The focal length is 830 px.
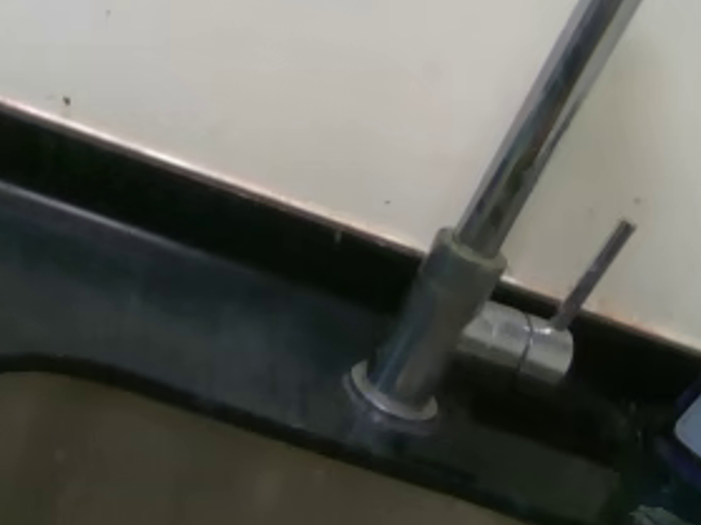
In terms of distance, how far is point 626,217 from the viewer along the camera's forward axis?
1.747ft

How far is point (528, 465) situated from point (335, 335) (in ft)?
0.411

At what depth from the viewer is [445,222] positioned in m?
0.530

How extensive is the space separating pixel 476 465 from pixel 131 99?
28.3cm

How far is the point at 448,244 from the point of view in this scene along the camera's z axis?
16.26 inches

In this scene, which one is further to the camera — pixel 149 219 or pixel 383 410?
pixel 149 219

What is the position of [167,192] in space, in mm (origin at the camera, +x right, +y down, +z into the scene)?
(-113, -43, 495)

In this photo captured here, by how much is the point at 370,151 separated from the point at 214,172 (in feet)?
0.314

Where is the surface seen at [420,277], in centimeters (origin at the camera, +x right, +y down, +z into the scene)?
(3.3, 0.7, 42.5)

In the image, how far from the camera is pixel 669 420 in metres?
0.541

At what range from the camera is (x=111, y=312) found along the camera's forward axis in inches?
16.46

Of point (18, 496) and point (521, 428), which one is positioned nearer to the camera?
point (18, 496)

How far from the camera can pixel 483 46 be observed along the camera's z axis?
0.483 m

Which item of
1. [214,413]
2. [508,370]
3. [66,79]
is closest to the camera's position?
[214,413]

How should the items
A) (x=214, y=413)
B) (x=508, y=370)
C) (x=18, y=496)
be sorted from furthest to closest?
1. (x=508, y=370)
2. (x=214, y=413)
3. (x=18, y=496)

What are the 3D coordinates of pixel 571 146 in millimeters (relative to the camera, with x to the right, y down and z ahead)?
(126, -68, 510)

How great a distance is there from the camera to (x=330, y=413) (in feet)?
1.381

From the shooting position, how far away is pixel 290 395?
1.376 feet

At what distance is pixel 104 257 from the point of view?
46.2 cm

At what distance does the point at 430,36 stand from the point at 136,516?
30.4 cm

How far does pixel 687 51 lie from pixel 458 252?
0.192 m

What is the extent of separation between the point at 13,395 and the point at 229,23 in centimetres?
24.2

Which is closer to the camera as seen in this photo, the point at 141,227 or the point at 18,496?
the point at 18,496
